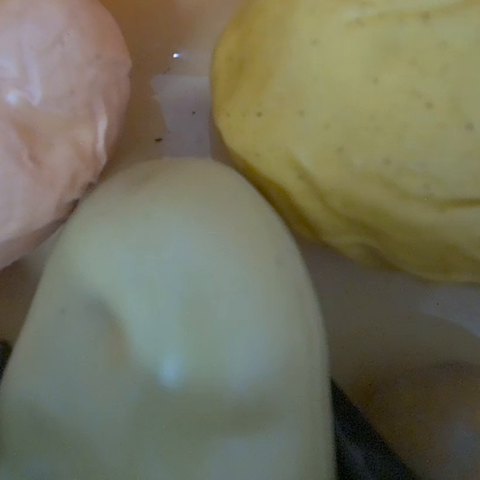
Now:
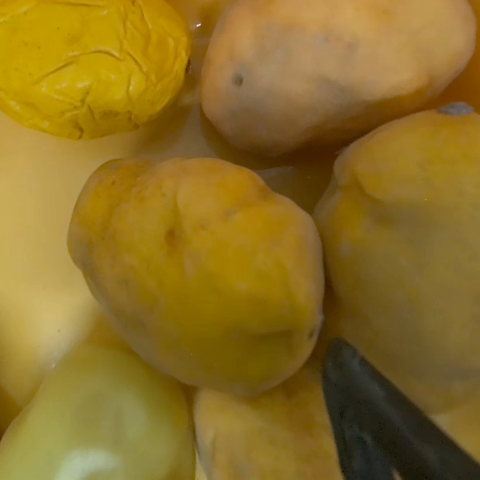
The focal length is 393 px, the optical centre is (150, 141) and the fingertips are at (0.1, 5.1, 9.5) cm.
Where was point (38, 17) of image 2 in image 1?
[469, 40]
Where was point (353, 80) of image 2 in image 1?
out of view
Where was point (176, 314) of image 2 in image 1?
out of view
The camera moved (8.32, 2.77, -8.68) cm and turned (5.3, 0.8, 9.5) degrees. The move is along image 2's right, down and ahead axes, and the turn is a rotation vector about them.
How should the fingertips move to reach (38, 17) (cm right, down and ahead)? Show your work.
In image 1: (469, 40)
Lens distortion: small
With the camera's turn undone = (469, 40) rotated by (-5.3, -0.8, -9.5) degrees = (435, 30)
Parallax in x = 435 − 38 = 397 px
Pixels from centre = 435 − 150 = 285 px
Depth = (focal length × move right − pixels from centre × move ahead) / parallax = (393 × 8.32 − 285 × (-8.68)) / 397 = (3269.76 − (-2473.8)) / 397 = 5743.56 / 397 = 14.5 cm
Right of the camera ≈ -4.1 cm
Down from the camera ≈ -4.2 cm
Offset = (right, down, depth) − fingertips = (-4.1, -4.2, 14.5) − (0.1, 5.1, 9.5) = (-4.2, -9.3, 5.0) cm
Would the fingertips close on that exact spot? no
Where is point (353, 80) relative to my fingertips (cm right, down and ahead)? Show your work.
In image 1: out of view, so can't triangulate
Depth by eye ≈ 12.9 cm
Right of the camera ≈ 6.7 cm
Down from the camera ≈ -1.8 cm
Offset = (right, down, depth) − fingertips = (6.7, -1.8, 12.9) − (0.1, 5.1, 9.5) = (6.6, -6.9, 3.4) cm
Would the fingertips close on that exact spot? no
